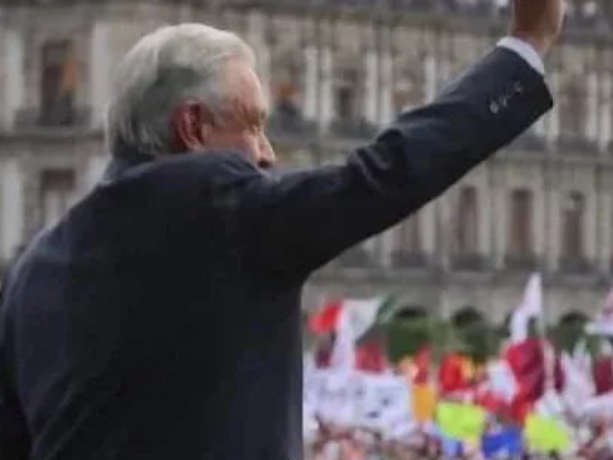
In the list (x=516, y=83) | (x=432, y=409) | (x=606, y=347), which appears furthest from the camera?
(x=606, y=347)

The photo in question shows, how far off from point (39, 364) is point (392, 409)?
4047 centimetres

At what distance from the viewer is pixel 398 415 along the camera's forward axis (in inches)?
1795

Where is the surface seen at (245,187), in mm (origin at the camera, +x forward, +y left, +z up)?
(5266, 76, 52)

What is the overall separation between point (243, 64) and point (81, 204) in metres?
0.28

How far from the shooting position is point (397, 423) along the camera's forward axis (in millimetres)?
45464

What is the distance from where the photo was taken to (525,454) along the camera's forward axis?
132ft

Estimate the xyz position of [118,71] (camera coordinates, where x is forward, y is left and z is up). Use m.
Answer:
(5.48, 0.24, 0.21)

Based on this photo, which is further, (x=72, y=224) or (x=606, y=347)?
(x=606, y=347)

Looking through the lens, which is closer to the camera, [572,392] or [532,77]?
[532,77]

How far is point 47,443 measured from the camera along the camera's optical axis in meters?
5.43

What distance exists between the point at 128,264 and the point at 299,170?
26 cm

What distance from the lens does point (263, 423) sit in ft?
17.4

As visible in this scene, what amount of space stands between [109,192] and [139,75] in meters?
0.15

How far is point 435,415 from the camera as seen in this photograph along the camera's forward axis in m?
43.7

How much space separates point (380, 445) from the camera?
43842 mm

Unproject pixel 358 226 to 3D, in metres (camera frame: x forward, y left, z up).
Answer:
(5.19, -0.06, 0.00)

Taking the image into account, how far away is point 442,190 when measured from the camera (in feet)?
17.3

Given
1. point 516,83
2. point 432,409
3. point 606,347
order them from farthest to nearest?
point 606,347
point 432,409
point 516,83

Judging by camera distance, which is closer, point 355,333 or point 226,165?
point 226,165

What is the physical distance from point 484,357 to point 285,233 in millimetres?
71525

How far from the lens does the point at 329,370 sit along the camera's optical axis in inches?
1962

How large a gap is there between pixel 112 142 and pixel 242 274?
272 mm
